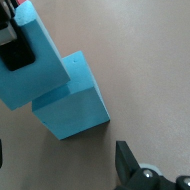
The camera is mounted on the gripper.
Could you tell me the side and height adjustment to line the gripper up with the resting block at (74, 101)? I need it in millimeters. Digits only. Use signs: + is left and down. -12, -32
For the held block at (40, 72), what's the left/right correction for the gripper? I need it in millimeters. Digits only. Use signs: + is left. 16
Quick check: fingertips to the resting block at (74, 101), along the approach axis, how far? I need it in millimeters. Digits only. 20
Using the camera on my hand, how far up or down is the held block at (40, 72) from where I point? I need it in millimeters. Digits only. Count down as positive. -62
